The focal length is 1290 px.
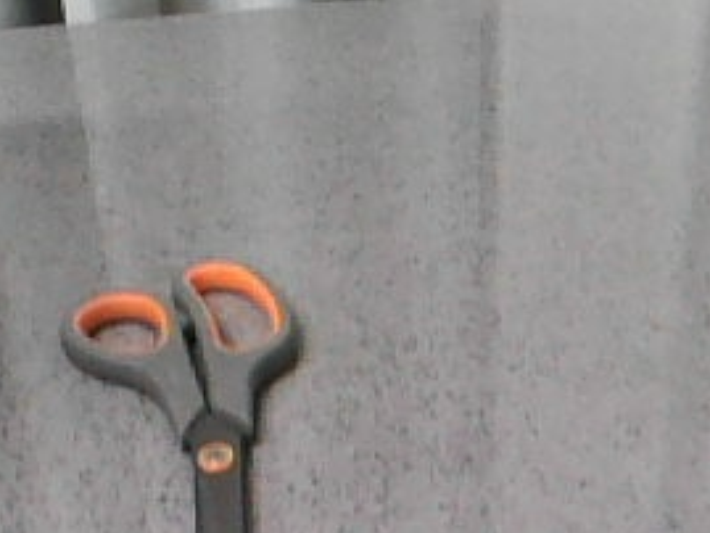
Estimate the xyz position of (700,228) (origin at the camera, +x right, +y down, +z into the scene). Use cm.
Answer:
(13.6, -1.5, 51.3)

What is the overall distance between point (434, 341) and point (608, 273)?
0.081 m

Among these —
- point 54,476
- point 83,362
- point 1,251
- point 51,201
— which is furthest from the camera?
point 51,201

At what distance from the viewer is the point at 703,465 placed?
378mm

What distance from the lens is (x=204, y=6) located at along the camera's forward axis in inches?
31.36

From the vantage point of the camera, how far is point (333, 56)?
710 mm

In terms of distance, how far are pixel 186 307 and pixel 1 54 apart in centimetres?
33.5

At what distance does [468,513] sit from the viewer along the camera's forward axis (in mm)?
362

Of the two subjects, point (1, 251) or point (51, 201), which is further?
point (51, 201)

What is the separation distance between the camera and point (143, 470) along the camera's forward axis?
1.261 ft

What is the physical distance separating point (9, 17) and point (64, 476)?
0.460m

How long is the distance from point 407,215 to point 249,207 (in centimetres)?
6.8

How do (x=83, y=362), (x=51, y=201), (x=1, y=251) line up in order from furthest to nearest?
(x=51, y=201), (x=1, y=251), (x=83, y=362)

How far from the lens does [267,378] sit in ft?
1.389

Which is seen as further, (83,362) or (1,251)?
(1,251)

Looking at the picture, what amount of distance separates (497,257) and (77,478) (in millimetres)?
191

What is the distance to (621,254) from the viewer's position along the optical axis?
1.627 feet

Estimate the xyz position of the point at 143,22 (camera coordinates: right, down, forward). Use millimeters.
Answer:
(-126, -145, 773)

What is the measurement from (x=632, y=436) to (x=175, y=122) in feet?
1.052

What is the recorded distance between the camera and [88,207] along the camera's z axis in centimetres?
55.1

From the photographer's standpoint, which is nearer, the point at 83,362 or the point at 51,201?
the point at 83,362

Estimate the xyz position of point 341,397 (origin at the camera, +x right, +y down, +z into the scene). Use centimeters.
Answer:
(-0.4, 4.2, 41.7)

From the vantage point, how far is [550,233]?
1.686 ft
